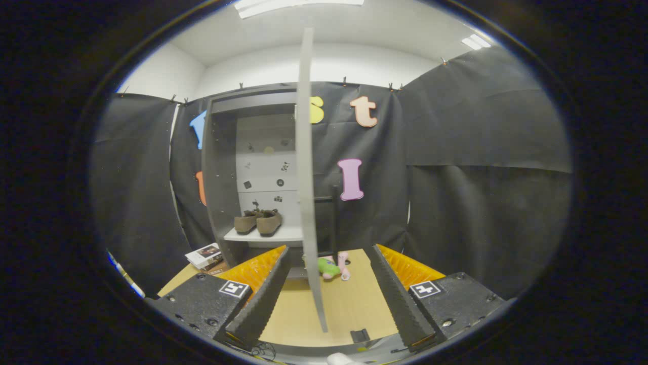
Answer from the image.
Q: Estimate the distance between the camera and the point at <373, 96>. Answer in cm. Reply in plain English.
A: The point at <373, 96> has a depth from the camera of 112.3 centimetres.
Q: Which object has the greater depth, the point at <337, 305> or the point at <414, 221>? Reply in plain English.
A: When the point at <337, 305> and the point at <414, 221> are compared by camera distance, the farther is the point at <414, 221>.
Q: Check whether the distance from the camera to the point at <358, 123> is below 50 centimetres. Write 1 for yes and 0 for no.
A: 0
Q: What's the camera's distance to the point at <246, 239> (cm)? Reply in plain English.
A: The point at <246, 239> appears at a camera distance of 57.7 centimetres.
Q: distance the point at <413, 85> and the point at <414, 221>
Answer in cm. Reply in plain English.
A: distance from the point at <413, 85> to the point at <414, 221> is roughly 124.7 centimetres
Q: What distance separates the point at <434, 205> from the camera (cm)? Reply in plain English.
A: Looking through the camera, the point at <434, 205> is about 98.8 centimetres away.
Q: What's the depth to the point at <413, 85> (cm)? Reply in plain English.
A: Measured from the camera, the point at <413, 85> is 91.7 centimetres away.
